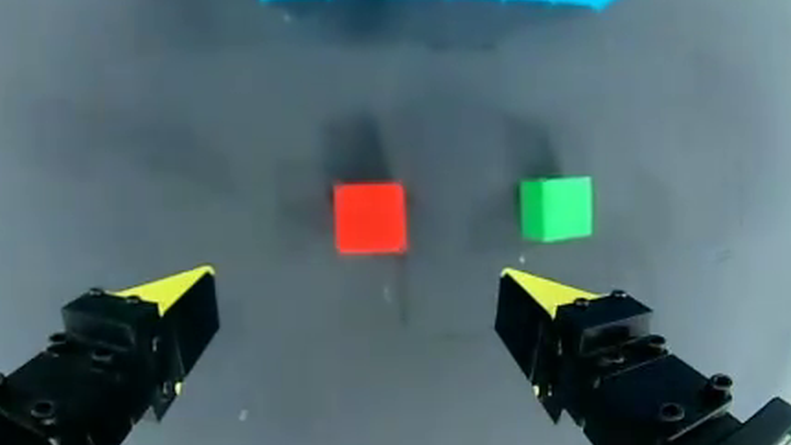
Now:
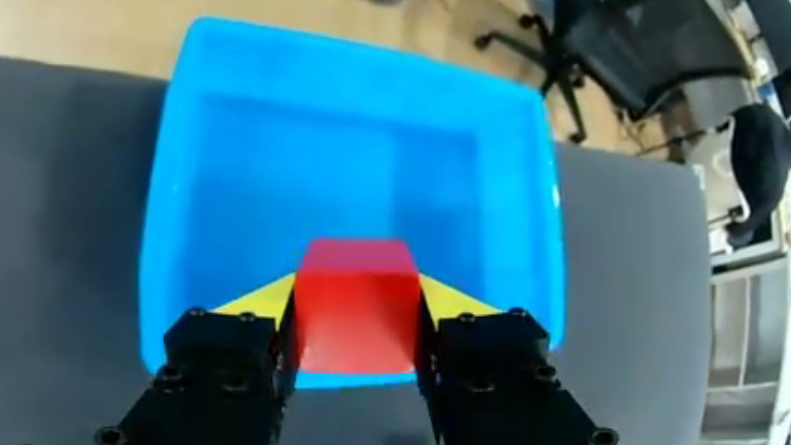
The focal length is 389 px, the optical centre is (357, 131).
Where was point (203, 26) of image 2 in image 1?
out of view
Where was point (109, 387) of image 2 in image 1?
[193, 73]
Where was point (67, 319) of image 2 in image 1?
[159, 18]
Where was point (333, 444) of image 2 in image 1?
[443, 124]
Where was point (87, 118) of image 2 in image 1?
out of view
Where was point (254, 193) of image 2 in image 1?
out of view
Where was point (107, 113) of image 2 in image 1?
out of view
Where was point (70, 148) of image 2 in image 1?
out of view
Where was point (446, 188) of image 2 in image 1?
out of view
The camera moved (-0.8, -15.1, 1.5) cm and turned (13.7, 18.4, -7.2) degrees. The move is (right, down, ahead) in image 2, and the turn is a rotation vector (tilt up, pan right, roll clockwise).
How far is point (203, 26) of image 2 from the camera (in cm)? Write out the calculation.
Same point in image 1: out of view, so can't triangulate
Estimated depth ≈ 17.7 cm
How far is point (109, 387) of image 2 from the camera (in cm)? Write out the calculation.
Same point in image 1: (193, 73)
Lens distortion: too large to triangulate
Estimated depth ≈ 15.4 cm
